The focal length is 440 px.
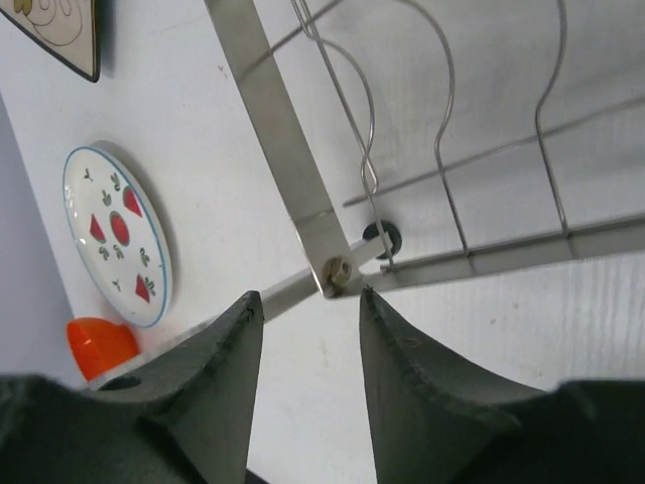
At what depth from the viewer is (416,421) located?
66mm

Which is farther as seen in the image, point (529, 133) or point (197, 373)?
point (529, 133)

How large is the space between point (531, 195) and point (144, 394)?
0.195m

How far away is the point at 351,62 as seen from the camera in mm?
243

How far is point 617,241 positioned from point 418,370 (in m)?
0.159

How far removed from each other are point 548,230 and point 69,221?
1.754ft

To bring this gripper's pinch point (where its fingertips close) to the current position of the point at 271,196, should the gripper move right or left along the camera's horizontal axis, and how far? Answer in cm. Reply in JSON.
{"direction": "left", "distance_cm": 3.3}

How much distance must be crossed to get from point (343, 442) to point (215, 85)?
0.298 m

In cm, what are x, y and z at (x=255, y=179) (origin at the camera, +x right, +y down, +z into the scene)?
(-5.0, -4.6, 32.2)

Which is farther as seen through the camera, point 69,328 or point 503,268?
point 69,328

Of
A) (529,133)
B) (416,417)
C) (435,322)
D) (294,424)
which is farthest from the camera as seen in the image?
(294,424)

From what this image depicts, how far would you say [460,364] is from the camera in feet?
0.275

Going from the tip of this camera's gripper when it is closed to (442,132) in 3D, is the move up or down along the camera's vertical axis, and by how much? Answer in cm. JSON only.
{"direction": "up", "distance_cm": 7.5}

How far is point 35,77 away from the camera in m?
0.507

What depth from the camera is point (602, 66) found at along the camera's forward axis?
174 millimetres

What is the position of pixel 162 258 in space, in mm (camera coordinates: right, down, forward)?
(-153, 16, 412)

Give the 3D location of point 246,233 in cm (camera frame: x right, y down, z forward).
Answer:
(-6.1, -0.7, 34.8)

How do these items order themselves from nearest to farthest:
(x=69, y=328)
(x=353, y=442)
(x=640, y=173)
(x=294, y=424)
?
(x=640, y=173), (x=353, y=442), (x=294, y=424), (x=69, y=328)

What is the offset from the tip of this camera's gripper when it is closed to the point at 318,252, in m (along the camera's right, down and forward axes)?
(0.002, -0.014, 0.055)

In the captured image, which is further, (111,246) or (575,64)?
(111,246)

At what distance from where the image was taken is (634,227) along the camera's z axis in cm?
18.4

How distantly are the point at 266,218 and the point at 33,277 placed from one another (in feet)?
1.882

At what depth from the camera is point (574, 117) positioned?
0.607 feet

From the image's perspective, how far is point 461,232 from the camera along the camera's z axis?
23.4cm

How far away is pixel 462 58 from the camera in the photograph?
0.674ft

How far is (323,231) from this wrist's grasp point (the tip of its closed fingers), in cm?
6.5
